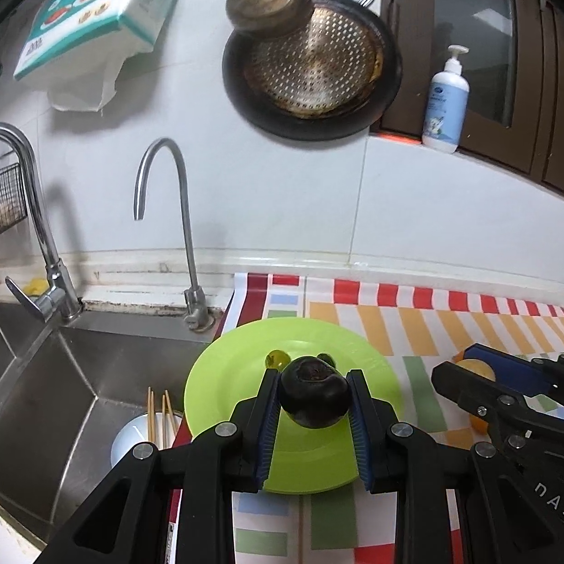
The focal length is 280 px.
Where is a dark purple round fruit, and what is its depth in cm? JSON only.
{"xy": [314, 398], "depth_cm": 9.9}
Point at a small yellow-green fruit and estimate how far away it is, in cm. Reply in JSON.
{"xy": [276, 360], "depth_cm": 28.8}
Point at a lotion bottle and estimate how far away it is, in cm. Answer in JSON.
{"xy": [447, 106], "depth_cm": 29.7}
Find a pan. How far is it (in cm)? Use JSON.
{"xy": [312, 69], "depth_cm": 23.8}
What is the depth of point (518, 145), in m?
0.37
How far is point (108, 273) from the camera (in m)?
0.42
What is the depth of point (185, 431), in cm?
23.3
